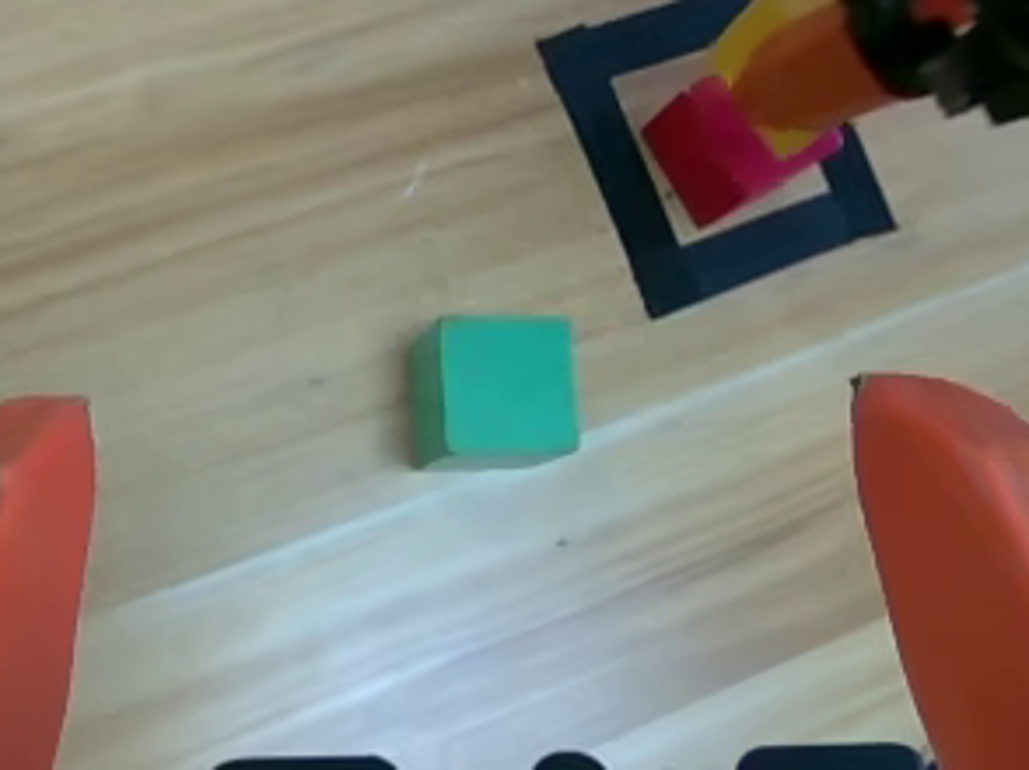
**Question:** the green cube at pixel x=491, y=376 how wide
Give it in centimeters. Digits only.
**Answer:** 5.0

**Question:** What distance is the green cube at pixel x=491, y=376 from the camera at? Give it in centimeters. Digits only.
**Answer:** 39.9

